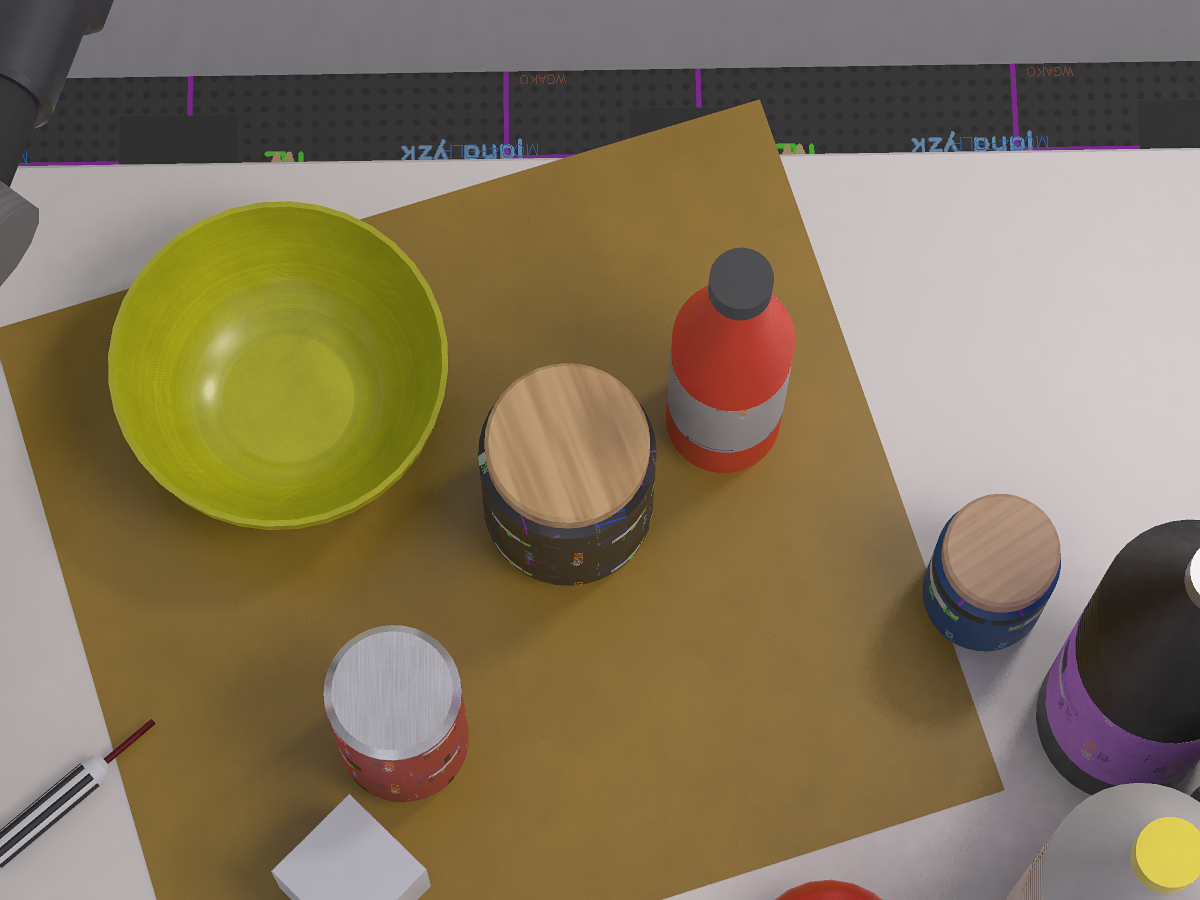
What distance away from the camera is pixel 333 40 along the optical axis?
2.557m

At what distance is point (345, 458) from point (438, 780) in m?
0.183

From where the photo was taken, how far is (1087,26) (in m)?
2.557

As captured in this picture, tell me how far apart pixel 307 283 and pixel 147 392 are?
0.103 metres

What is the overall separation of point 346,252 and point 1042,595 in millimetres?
401

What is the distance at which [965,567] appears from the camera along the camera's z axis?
1778mm

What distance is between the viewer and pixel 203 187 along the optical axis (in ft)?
6.340

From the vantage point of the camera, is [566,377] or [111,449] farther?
[111,449]

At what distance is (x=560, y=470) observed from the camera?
1762mm

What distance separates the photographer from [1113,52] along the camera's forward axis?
8.547 ft

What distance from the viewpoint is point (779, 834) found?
1.839 m

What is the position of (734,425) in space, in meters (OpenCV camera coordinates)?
(0.067, -0.012, 1.804)

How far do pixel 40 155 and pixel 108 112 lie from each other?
5.8 cm

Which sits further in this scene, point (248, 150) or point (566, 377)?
point (248, 150)

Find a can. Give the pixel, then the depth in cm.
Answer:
[397, 713], 173.1 cm

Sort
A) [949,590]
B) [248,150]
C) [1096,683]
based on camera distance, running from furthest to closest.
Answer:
[248,150] > [949,590] > [1096,683]

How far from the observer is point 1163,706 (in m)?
1.628

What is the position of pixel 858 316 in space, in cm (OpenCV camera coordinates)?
(13.6, -7.0, 191.4)
